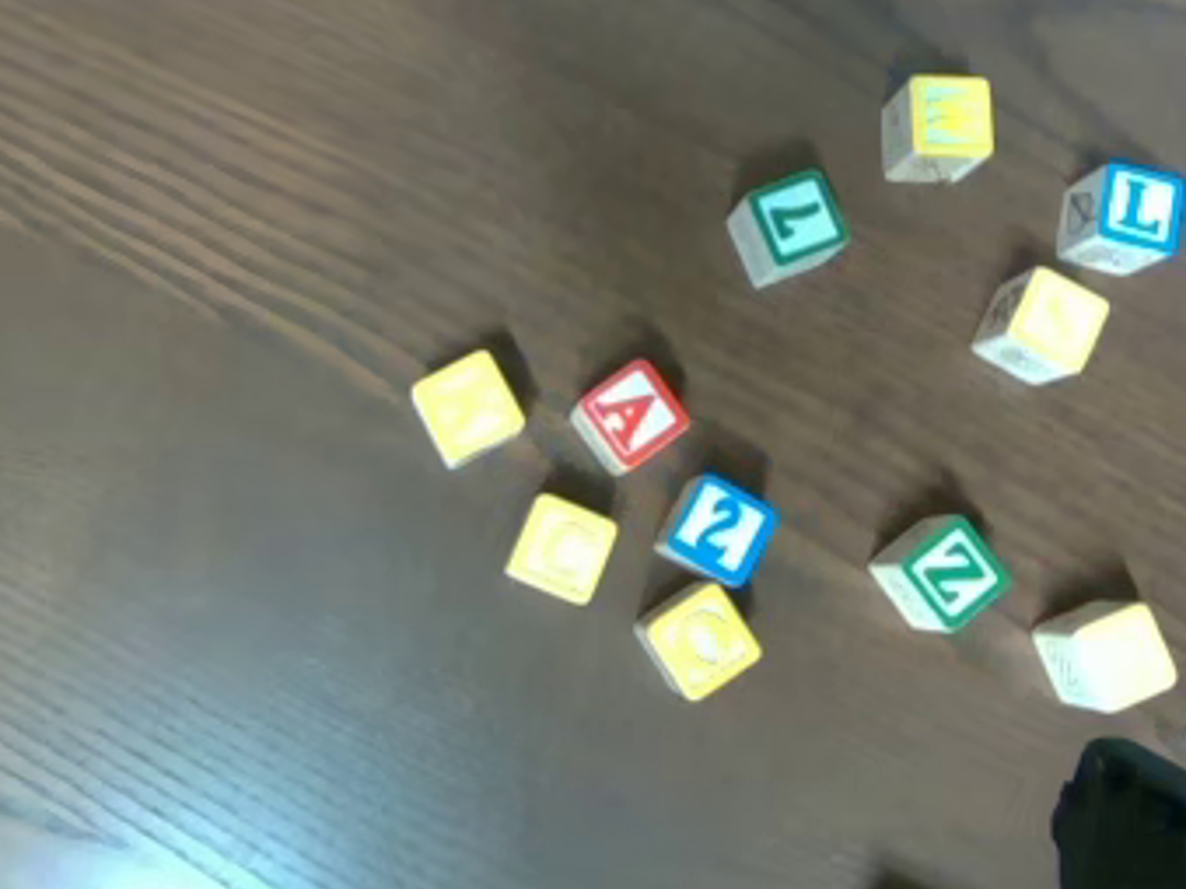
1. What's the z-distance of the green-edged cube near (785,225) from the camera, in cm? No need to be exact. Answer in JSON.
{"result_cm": 41}
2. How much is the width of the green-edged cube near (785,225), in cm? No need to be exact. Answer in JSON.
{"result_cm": 4}
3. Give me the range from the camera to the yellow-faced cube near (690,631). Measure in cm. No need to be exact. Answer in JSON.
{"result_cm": 39}
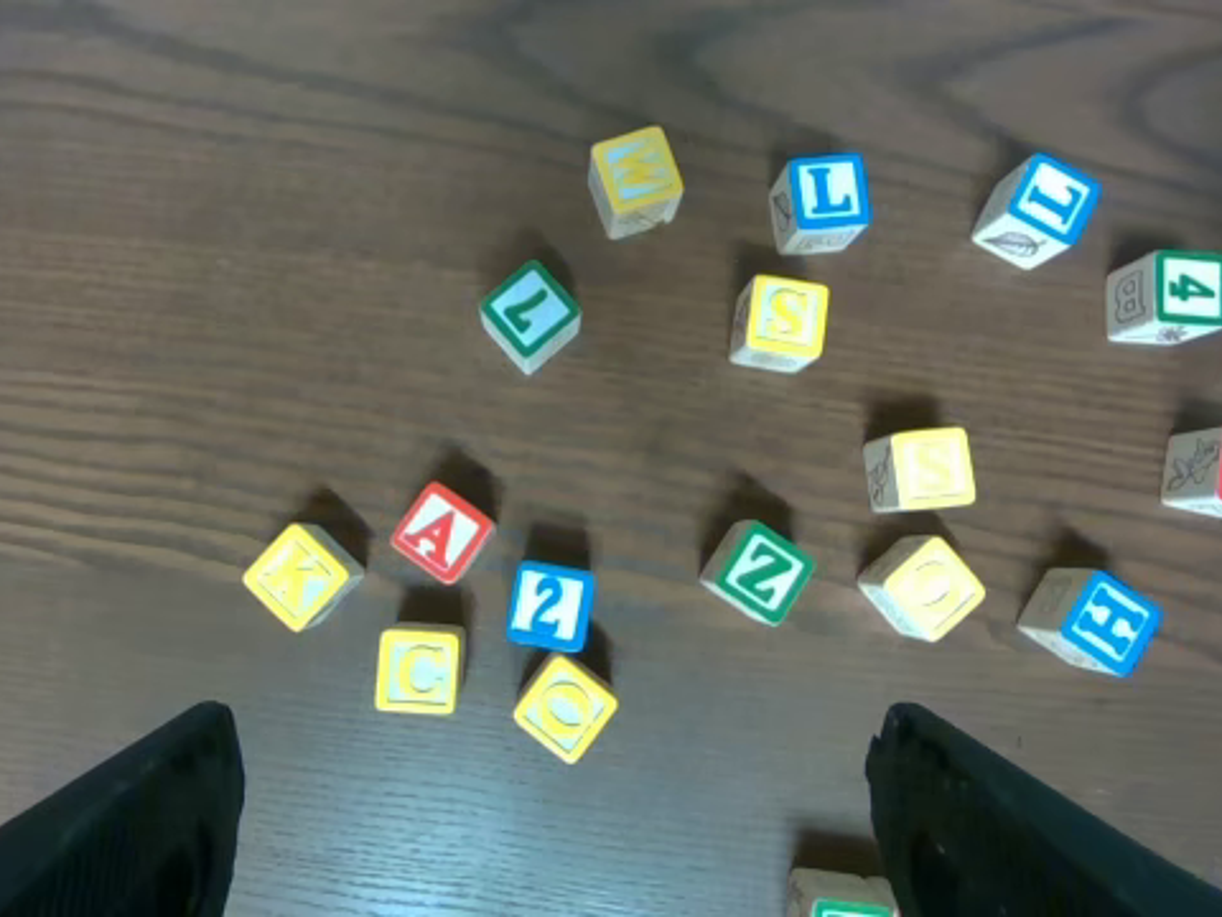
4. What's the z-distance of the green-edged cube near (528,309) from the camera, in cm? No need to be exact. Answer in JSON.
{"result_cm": 32}
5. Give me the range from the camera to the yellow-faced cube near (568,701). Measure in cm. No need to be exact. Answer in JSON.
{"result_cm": 31}
